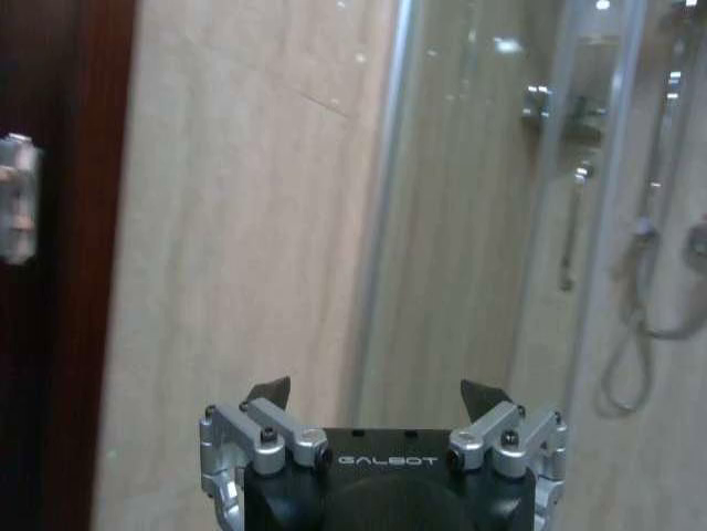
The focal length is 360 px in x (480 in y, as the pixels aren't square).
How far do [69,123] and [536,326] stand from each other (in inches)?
55.84

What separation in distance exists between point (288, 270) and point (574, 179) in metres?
1.013

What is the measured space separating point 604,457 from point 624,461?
0.054 metres

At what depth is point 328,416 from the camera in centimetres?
89.4

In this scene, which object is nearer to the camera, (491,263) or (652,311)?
(491,263)

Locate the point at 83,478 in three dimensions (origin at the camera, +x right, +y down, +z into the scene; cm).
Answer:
(-42.9, 24.3, 55.6)

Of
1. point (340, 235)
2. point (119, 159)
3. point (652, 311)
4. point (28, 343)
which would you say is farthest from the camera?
point (652, 311)

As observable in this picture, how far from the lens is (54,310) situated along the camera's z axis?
1.736ft

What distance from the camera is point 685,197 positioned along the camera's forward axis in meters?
1.109

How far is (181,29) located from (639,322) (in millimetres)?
1394

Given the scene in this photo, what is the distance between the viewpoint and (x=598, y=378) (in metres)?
1.221

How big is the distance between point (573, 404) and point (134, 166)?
140.1 centimetres

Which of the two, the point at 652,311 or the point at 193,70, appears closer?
the point at 193,70

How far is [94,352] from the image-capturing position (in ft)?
1.787

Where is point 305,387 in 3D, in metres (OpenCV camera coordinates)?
(-0.125, 0.205, 0.840)

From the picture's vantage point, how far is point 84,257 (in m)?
0.523

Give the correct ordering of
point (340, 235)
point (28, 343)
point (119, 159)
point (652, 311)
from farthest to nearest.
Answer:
1. point (652, 311)
2. point (340, 235)
3. point (28, 343)
4. point (119, 159)

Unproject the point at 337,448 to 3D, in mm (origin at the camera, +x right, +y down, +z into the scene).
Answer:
(-9, 54, 145)

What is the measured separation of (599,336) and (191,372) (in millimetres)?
1274

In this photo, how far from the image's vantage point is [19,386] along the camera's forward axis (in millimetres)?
582

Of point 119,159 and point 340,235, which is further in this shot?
point 340,235

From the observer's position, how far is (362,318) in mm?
883

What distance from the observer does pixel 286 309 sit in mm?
781
